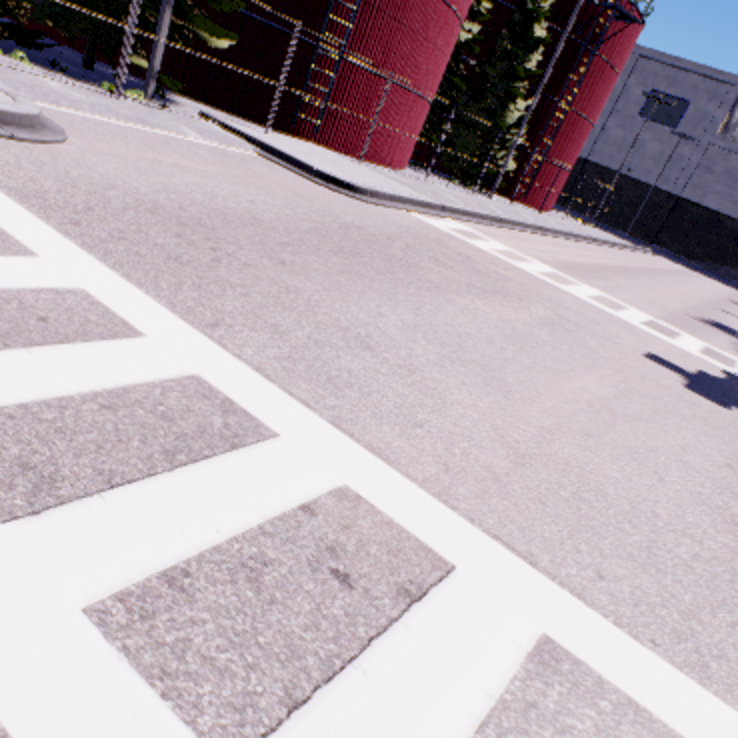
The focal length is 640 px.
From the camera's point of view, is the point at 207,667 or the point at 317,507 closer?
the point at 207,667

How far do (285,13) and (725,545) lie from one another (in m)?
21.0

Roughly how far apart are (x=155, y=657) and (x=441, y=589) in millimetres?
1608

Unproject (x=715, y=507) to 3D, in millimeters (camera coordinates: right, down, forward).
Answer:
(3297, 1341, 6187)

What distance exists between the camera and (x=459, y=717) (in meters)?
2.64

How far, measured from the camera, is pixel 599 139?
226ft

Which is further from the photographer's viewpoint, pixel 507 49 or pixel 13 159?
pixel 507 49

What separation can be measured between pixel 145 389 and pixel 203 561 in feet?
5.12

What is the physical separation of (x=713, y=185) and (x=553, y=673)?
234ft

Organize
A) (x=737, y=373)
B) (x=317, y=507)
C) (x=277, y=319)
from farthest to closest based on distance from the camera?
1. (x=737, y=373)
2. (x=277, y=319)
3. (x=317, y=507)

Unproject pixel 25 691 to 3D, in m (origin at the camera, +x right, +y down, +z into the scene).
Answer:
(-1.15, 1.08, 2.02)

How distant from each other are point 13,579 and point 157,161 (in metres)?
9.71

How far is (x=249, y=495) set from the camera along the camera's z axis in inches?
137

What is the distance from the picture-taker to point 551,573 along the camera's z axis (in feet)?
13.0

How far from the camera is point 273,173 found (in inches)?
575

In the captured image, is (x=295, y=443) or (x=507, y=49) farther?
(x=507, y=49)

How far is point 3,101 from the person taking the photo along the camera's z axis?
9078 mm

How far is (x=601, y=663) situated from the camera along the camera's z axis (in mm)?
3353

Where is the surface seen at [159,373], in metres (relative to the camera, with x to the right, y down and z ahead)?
(-1.44, 0.04, 4.33)

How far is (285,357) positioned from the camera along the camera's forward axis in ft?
17.8

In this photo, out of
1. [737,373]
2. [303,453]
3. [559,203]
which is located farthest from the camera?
[559,203]

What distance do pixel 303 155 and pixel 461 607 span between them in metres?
16.2

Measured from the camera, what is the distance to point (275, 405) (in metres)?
4.57
